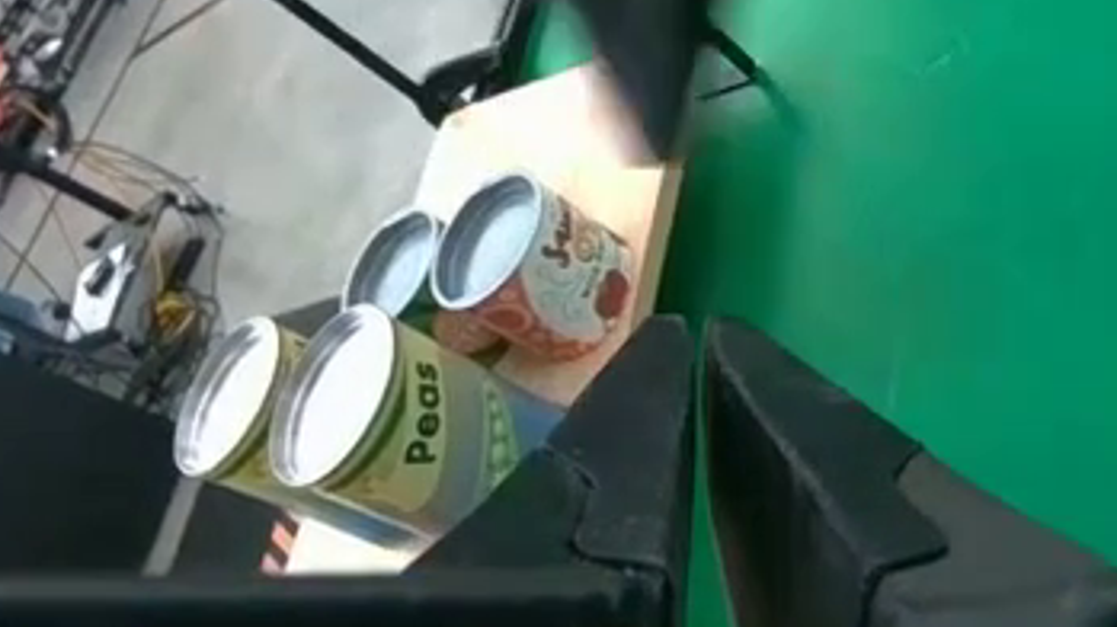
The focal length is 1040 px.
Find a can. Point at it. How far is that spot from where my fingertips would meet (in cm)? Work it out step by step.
Where the fingertips would meet: at (697, 360), depth ≈ 11.0 cm
Can: at (404, 430), depth ≈ 34.5 cm
Ahead = object depth − fingertip depth = 34.5 − 11.0 = 23.5 cm
Right of the fingertips ≈ -7.6 cm
Down from the fingertips ≈ 6.4 cm
Distance = √(ahead² + right² + down²) = √(23.5² + (-7.6)² + 6.4²) = 25.5 cm
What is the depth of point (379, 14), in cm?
334.2
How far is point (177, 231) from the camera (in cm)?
333.6
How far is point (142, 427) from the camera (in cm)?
259.5
